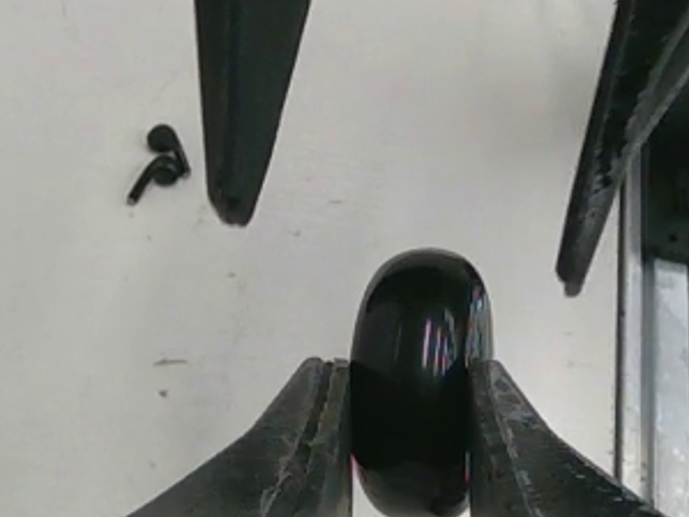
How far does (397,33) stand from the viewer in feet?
1.879

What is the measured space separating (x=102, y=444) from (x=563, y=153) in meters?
0.314

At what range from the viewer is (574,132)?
0.558 m

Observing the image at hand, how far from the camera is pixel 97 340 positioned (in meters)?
0.454

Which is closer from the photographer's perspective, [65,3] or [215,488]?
[215,488]

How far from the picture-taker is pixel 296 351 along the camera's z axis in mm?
466

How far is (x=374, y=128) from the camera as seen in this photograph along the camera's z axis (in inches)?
21.13

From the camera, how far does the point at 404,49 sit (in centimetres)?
56.8

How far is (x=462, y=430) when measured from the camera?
0.144 m

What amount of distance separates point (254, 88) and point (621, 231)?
41.6cm

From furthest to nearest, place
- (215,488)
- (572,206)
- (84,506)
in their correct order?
(84,506) > (572,206) > (215,488)

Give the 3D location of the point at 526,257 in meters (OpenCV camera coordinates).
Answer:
(0.104, -0.001, 0.511)

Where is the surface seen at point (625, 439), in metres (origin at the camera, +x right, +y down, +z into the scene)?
(0.150, 0.096, 0.470)

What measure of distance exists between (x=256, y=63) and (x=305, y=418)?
0.233 feet

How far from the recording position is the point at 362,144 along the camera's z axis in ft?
1.739

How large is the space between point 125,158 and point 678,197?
1.063 feet

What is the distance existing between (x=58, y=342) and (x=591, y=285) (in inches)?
11.33

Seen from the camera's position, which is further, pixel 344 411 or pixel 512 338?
pixel 512 338

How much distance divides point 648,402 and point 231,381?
22.4 centimetres

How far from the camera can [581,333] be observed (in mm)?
494

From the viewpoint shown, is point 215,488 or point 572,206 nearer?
point 215,488

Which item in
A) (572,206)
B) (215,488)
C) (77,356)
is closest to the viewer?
(215,488)

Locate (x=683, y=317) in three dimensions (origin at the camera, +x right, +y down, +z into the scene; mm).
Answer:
(197, 34, 510)
